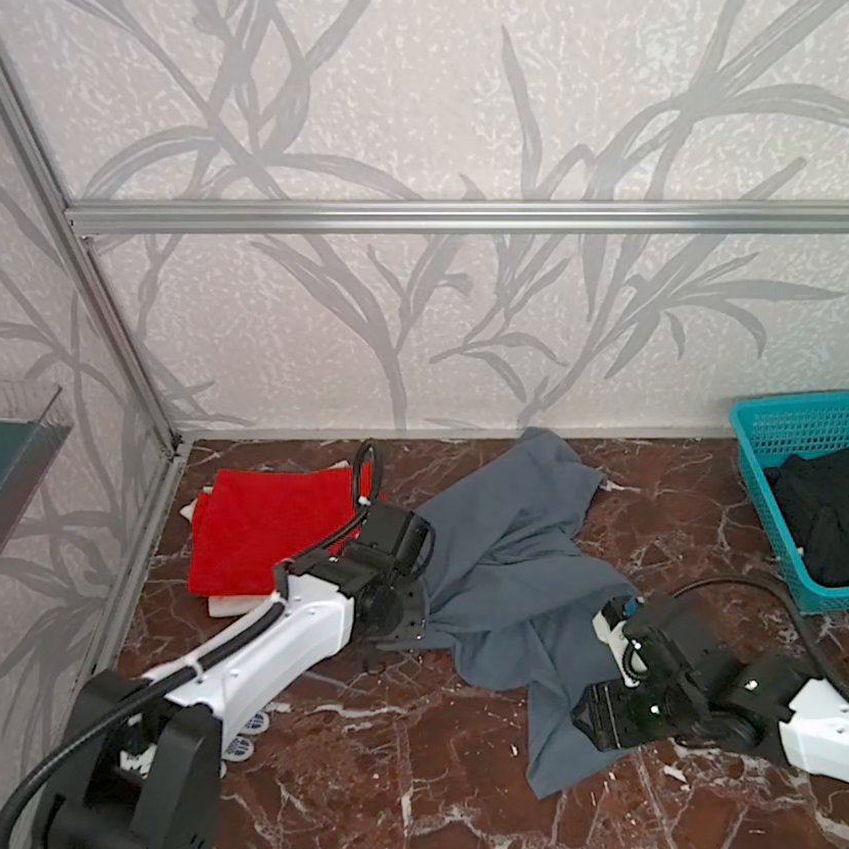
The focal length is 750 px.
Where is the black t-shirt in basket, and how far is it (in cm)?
(817, 506), 107.4 cm
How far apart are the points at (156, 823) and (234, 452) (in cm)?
85.7
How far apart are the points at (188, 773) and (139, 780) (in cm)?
7.0
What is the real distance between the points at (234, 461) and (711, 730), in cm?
88.0
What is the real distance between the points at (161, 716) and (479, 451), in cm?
79.6
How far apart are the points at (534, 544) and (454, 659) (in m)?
0.222
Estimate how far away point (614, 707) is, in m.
0.738
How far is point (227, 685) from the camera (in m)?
0.498
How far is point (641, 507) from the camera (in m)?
1.159
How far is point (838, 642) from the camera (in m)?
0.997
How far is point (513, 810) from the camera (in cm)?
85.8
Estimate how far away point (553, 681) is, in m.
0.926
